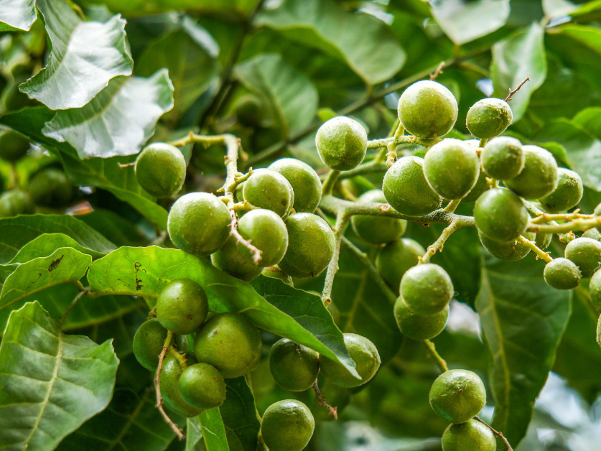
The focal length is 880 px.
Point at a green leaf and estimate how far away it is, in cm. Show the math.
Location: (217, 287)
Edges: (104, 256), (354, 363)
Apparent span = sqrt((354 - 104)^2 + (363 - 256)^2) = 272 px
Actual span ≈ 9.1 cm
Distance from the camera = focal length * actual span / apparent span = 880 * 9.1 / 272 = 29.4 cm
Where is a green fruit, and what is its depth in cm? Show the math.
Location: (228, 344)
Edges: (198, 332), (259, 358)
Apparent span = sqrt((259 - 198)^2 + (358 - 332)^2) = 66 px
Actual span ≈ 2.1 cm
Distance from the camera = focal length * actual span / apparent span = 880 * 2.1 / 66 = 28.0 cm
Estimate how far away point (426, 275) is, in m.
0.275
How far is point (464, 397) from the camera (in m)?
0.303
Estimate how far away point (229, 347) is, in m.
0.276
